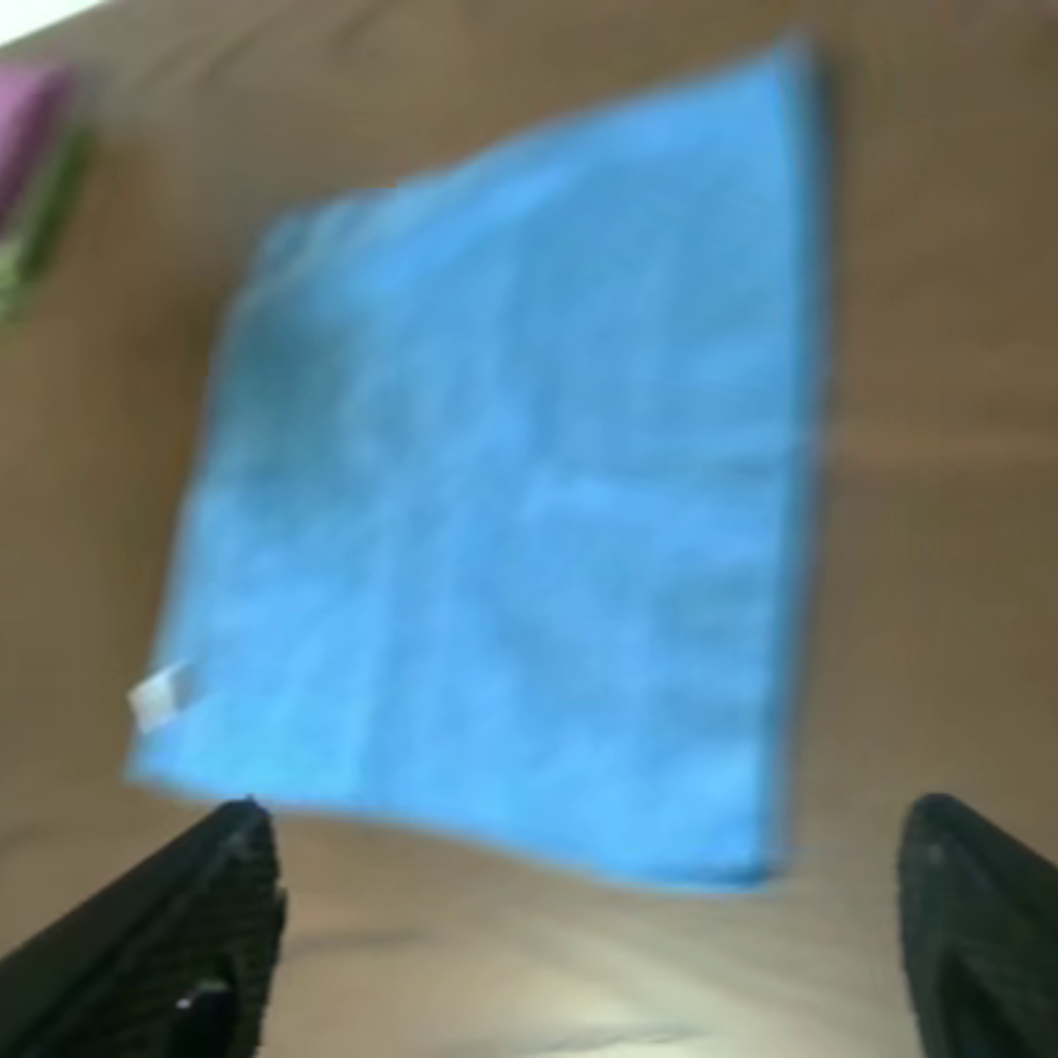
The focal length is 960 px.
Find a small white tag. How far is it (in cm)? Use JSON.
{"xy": [157, 695], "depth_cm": 45.2}
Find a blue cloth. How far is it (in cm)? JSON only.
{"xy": [483, 621], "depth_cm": 36.4}
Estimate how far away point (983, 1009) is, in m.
0.080
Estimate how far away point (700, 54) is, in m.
0.381
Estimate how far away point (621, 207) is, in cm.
38.0
